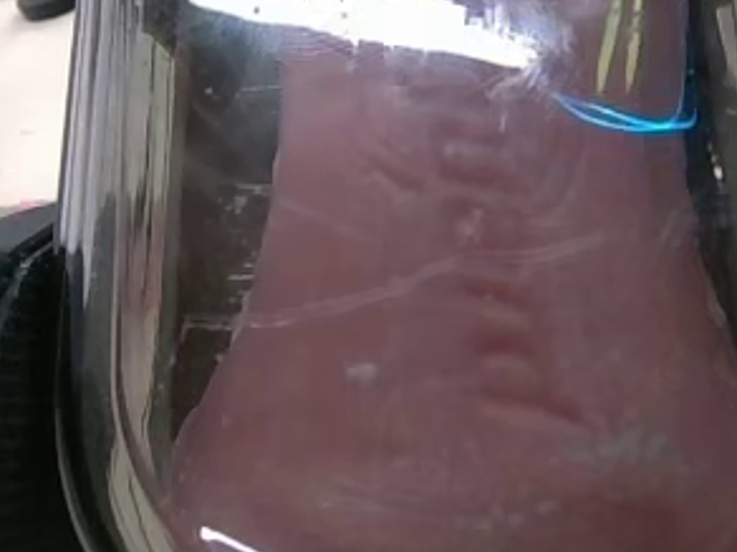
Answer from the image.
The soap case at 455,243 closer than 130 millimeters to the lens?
Yes.

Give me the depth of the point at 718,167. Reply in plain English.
That's 76 millimeters.

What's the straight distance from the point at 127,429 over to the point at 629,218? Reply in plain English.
Just about 42 millimeters.

